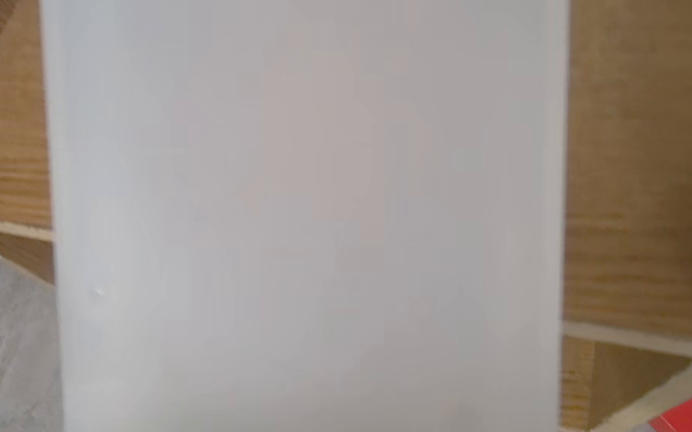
Operator: what depth is the spot at pixel [5, 8] at
Round it.
Robot: 10 inches
Operator: Give the 3D distance separating the spot at pixel [235, 18] and the spot at pixel [436, 41]. Round it.
Robot: 1 inch
Operator: If I'm looking through this camera, how far away is the spot at pixel [642, 341]? Round it.
Robot: 5 inches
Operator: Distance from camera: which is greater, the spot at pixel [384, 123] or the spot at pixel [684, 140]?
Robot: the spot at pixel [684, 140]
Operator: Checking: how far is the spot at pixel [590, 266] from my camera right now? Round it.
Robot: 6 inches
